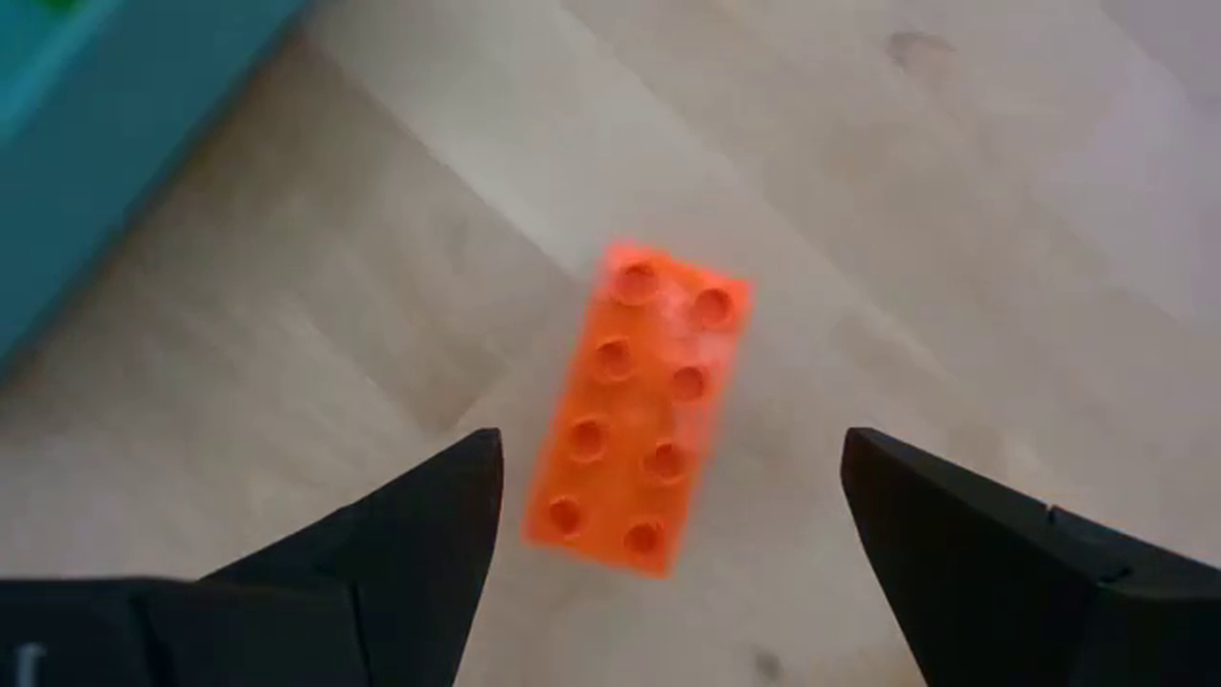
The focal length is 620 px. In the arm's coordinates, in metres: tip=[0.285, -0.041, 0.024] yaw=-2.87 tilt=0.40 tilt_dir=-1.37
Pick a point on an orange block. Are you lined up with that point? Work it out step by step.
Orange block: pixel (640, 405)
Spot straight below the gripper: (664, 441)
Offset right in the picture: about -0.005 m
Offset up in the picture: about 0.008 m
Picture right, in the arm's axes = (cos(yaw), sin(yaw)) = (cos(-2.87), sin(-2.87)) = (-0.963, -0.268)
Picture up, in the arm's axes = (-sin(yaw), cos(yaw)) = (0.268, -0.963)
Move = offset right * picture right + offset up * picture up = -0.005 * (-0.963, -0.268) + 0.008 * (0.268, -0.963) = (0.007, -0.006) m
New position = tip + move = (0.285, -0.041) + (0.007, -0.006) = (0.292, -0.047) m
Length of the move = sqrt(0.007^2 + (-0.006)^2) = 0.009 m
Lined up (within 0.02 m)? 0.009 < 0.02, so yes
